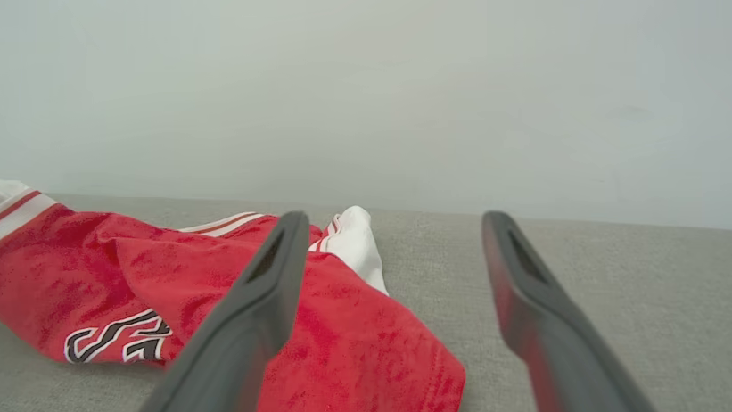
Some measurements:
<question>Which is more close to camera, the surface at x=523, y=69 or the surface at x=123, y=53?</question>
<answer>surface at x=523, y=69</answer>
<question>Estimate the distance between the camera and the surface at x=584, y=149. Use inches. Digits only.</question>
<answer>21.8</answer>
<question>Seen from the camera, which is farther off, the surface at x=331, y=346 or the surface at x=492, y=179?</question>
<answer>surface at x=492, y=179</answer>
<question>More than 50 inches between the camera and the surface at x=349, y=141? Yes or no?</question>
<answer>no</answer>
<question>From the viewpoint of this shot, is the surface at x=24, y=376 under 5 inches away? Yes or no?</question>
<answer>no</answer>
